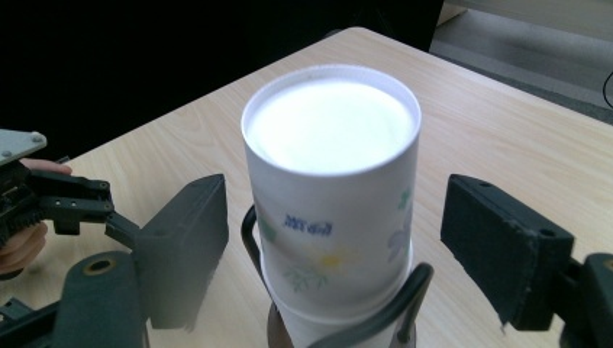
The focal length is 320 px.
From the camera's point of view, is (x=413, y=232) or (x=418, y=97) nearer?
(x=413, y=232)

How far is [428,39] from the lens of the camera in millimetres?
1387

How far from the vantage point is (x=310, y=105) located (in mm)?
107

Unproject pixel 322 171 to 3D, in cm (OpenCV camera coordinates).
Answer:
(0.4, -0.1, 8.8)

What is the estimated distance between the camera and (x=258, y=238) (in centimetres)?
30.1

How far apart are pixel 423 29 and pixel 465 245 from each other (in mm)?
1488

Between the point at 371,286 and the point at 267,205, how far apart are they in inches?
1.99

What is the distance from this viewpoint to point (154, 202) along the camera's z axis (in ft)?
1.136

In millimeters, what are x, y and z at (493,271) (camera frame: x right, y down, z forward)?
(47, 25, 79)

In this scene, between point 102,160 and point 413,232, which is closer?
point 413,232

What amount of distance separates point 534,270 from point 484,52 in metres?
1.992

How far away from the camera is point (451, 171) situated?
1.065 feet

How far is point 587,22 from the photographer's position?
123.7 centimetres

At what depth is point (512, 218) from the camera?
7.4 centimetres

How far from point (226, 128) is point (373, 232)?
1.152ft

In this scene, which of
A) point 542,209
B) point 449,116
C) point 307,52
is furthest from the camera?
point 307,52

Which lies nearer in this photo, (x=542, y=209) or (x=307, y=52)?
(x=542, y=209)

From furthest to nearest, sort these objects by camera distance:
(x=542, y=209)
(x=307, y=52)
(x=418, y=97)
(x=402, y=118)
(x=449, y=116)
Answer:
1. (x=307, y=52)
2. (x=418, y=97)
3. (x=449, y=116)
4. (x=542, y=209)
5. (x=402, y=118)

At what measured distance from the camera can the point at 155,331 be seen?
253 mm

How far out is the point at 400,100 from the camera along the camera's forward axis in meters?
0.103

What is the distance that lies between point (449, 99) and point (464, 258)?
0.363 meters

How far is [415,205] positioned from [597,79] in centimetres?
172.5

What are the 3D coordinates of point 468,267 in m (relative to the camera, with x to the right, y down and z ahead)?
(0.046, 0.027, 0.089)
